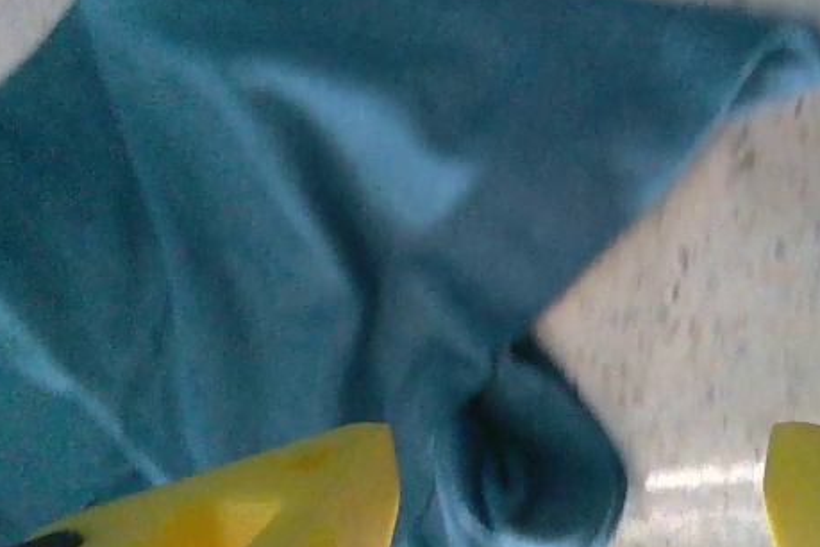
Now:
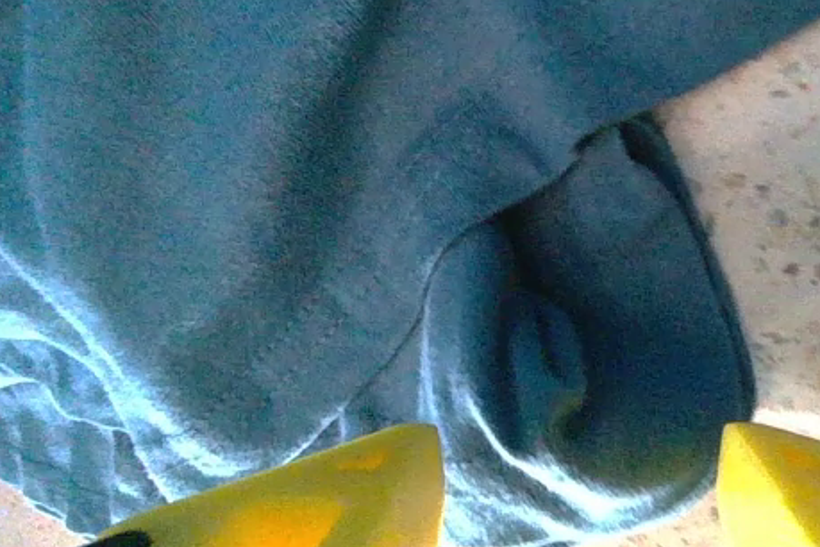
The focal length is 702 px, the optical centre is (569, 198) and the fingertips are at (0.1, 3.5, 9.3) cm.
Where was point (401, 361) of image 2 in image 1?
[431, 511]
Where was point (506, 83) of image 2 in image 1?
[445, 336]
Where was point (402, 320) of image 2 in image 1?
[428, 482]
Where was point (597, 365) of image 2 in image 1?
[533, 478]
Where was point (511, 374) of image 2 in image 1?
[483, 495]
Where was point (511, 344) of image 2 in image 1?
[482, 478]
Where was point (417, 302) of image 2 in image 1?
[434, 469]
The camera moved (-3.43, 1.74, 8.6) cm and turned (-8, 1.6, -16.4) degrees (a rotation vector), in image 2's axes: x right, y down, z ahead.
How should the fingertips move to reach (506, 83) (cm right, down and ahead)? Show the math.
Same point in image 1: (445, 336)
Lens distortion: small
Without the rotation = (445, 336) rotated by (8, -1.6, 16.4) degrees = (407, 195)
Disparity in y = 195 − 83 = 112 px
Pixels from centre = 195 − 198 = -3 px
Depth = (focal length × move down − pixels from centre × move ahead) / disparity = (702 × 1.74 − (-3) × 8.6) / 112 = (1221.48 − (-25.8)) / 112 = 1247.28 / 112 = 11.1 cm
Right of the camera = (x − centre x) × depth / focal length = (506 − 569) × 11.1 / 702 = -1.0 cm
Down from the camera = (y − centre y) × depth / focal length = (83 − 198) × 11.1 / 702 = -1.8 cm
From the fingertips = (right, down, depth) − fingertips = (-1.0, -1.8, 11.1) − (0.1, 3.5, 9.3) = (-1.1, -5.3, 1.8) cm
Between the fingers? no
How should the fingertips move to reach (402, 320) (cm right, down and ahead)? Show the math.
Same point in image 1: (428, 482)
Lens distortion: small
Without the rotation = (428, 482) rotated by (8, -1.6, 16.4) degrees = (355, 325)
Disparity in x = 355 − 402 = -47 px
Pixels from centre = 355 − 569 = -214 px
Depth = (focal length × move right − pixels from centre × move ahead) / disparity = (702 × (-3.43) − (-214) × 8.6) / (-47) = (-2407.86 − (-1840.4)) / (-47) = -567.46 / (-47) = 12.1 cm
Right of the camera = (x − centre x) × depth / focal length = (402 − 569) × 12.1 / 702 = -2.9 cm
Down from the camera = (y − centre y) × depth / focal length = (320 − 198) × 12.1 / 702 = 2.1 cm
From the fingertips = (right, down, depth) − fingertips = (-2.9, 2.1, 12.1) − (0.1, 3.5, 9.3) = (-3.0, -1.4, 2.8) cm
Between the fingers? no
